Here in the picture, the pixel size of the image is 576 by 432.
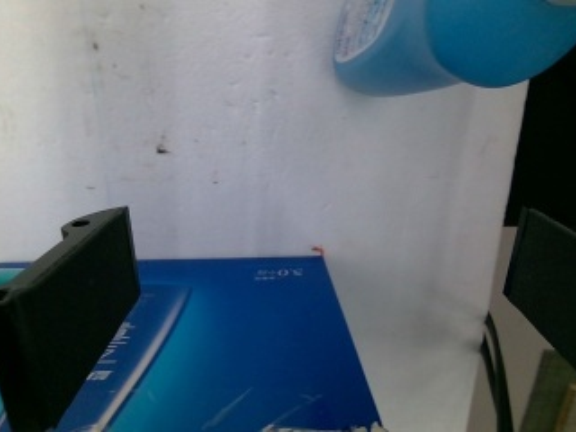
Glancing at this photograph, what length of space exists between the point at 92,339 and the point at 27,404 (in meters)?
0.018

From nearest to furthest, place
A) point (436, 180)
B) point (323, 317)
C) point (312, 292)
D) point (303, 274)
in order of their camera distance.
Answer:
point (323, 317), point (312, 292), point (303, 274), point (436, 180)

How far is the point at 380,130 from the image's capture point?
0.273 m

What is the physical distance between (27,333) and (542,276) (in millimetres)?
103

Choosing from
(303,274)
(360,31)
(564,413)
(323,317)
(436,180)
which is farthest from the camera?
(564,413)

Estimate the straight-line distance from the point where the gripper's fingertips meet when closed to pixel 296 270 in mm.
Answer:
163

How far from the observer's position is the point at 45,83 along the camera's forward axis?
248 mm

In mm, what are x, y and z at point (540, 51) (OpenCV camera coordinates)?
(70, -45, 107)

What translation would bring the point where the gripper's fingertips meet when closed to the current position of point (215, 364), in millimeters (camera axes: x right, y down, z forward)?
(-43, 62, 66)

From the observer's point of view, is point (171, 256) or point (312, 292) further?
point (171, 256)

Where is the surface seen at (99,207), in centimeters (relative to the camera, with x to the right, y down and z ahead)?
(-13.3, -0.6, 27.4)

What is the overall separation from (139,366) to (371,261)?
0.608 feet

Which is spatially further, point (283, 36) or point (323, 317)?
point (283, 36)

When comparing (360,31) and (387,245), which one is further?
(387,245)

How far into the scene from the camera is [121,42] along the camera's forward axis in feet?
0.802

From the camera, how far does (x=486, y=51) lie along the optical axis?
108 millimetres

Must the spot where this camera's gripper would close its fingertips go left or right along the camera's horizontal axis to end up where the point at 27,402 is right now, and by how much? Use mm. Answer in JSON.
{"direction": "left", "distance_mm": 53}

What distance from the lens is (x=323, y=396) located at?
0.527ft

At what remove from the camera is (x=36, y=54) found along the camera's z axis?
24.3cm

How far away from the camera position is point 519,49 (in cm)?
10.6

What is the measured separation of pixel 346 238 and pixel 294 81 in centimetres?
11.9

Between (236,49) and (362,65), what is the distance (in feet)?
0.326

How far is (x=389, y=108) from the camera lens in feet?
0.883

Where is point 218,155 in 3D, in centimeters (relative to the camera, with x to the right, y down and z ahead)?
(-4.8, -4.2, 27.0)

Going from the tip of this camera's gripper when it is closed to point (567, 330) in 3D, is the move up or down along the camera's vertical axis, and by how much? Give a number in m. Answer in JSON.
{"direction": "down", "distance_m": 0.018}

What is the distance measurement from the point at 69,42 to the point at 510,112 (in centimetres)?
30.0

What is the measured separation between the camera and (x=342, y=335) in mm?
202
